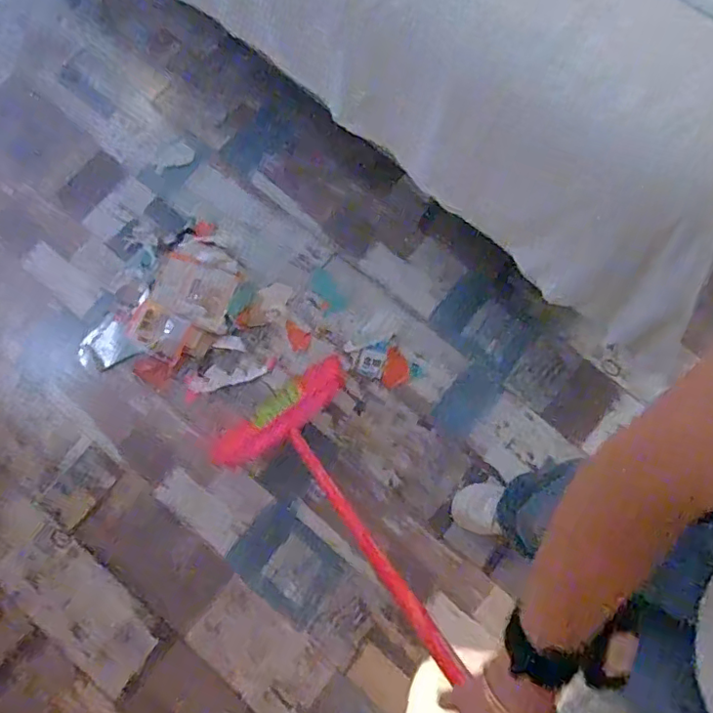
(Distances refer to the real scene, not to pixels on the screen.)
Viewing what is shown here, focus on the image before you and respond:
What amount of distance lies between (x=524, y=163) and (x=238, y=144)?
735 millimetres

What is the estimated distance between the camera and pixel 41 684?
1179 millimetres

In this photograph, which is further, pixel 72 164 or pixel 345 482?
pixel 72 164

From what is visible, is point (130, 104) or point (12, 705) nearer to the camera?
point (12, 705)

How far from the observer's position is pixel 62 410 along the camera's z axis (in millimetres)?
1318

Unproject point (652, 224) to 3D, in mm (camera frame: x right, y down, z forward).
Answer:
(588, -262, 1111)

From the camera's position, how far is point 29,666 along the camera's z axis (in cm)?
118.4

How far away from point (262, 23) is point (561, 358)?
97.1 cm

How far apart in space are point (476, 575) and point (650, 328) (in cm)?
66.4

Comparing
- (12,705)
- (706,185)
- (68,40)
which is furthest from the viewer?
(68,40)

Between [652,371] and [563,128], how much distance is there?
1.860 feet

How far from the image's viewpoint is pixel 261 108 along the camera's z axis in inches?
53.15

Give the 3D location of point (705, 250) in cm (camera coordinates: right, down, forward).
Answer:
(70.3, -21.3, 112.9)

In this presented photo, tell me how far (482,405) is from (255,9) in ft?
3.214

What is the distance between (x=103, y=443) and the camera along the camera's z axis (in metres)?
1.289

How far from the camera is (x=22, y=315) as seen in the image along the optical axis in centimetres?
138.6

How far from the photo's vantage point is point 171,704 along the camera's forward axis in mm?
1207

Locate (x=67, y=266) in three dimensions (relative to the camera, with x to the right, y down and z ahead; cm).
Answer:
(-70.9, -22.2, 137.8)

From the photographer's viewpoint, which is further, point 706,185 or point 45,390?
point 45,390

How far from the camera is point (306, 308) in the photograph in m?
1.336

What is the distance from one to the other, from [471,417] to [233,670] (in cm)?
77.1

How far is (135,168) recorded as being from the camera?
141.8 centimetres

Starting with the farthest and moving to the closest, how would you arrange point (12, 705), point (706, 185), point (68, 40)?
point (68, 40) → point (12, 705) → point (706, 185)
